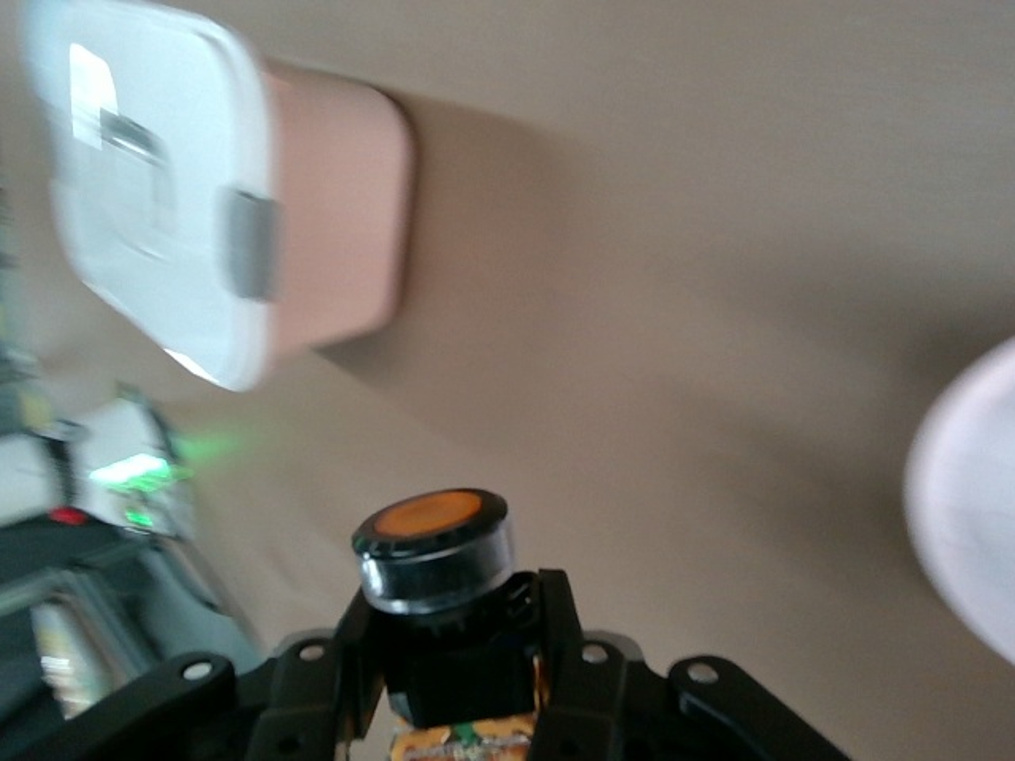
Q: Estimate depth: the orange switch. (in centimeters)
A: About 12.6 cm from the camera.
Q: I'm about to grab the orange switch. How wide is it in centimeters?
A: Maybe 3.4 cm.
